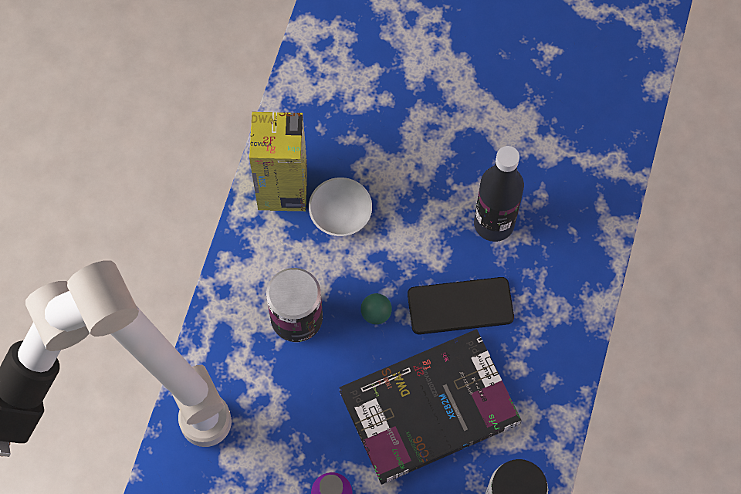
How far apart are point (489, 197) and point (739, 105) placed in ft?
4.562

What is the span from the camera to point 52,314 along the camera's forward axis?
166.3cm

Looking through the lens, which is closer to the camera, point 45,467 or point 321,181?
point 321,181

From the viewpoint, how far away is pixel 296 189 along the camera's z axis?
2.181m

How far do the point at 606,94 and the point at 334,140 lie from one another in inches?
16.33

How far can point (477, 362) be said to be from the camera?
2.153 m

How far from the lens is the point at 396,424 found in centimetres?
212.1

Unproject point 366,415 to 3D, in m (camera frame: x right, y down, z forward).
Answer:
(-0.006, 0.232, 2.125)

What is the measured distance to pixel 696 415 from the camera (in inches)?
121.17

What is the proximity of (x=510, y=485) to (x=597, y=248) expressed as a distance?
1.400 feet

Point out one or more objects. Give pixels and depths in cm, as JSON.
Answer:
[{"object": "bowl", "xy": [340, 207], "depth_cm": 225.4}, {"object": "box", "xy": [279, 160], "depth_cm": 209.1}]

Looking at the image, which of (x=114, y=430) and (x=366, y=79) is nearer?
(x=366, y=79)

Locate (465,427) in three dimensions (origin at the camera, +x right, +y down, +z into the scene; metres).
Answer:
(0.131, 0.247, 2.120)

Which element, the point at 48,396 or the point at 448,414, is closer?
the point at 448,414

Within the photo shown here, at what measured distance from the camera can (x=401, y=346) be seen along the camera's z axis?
218.2cm

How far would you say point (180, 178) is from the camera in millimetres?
3260

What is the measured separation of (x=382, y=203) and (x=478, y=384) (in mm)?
310

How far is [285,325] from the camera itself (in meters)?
2.116
